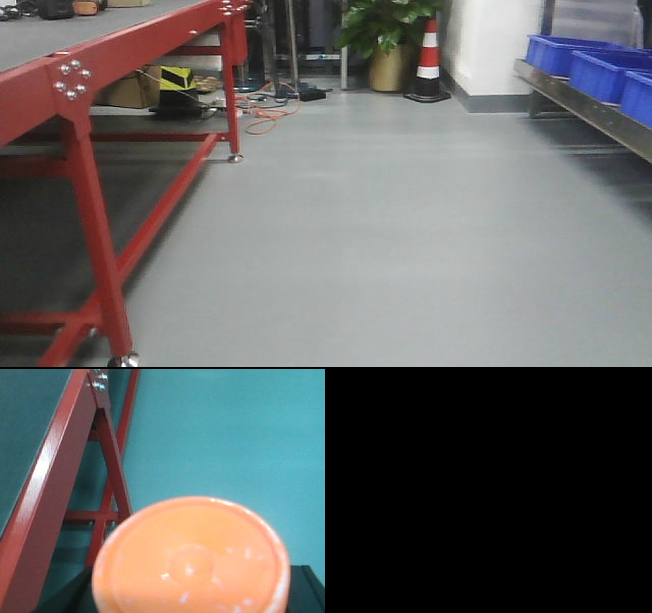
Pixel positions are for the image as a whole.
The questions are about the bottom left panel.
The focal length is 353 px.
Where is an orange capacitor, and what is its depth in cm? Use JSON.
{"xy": [190, 572], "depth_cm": 9.4}
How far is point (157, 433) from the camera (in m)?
1.812
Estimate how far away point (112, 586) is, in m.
0.093
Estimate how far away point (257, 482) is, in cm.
156.8
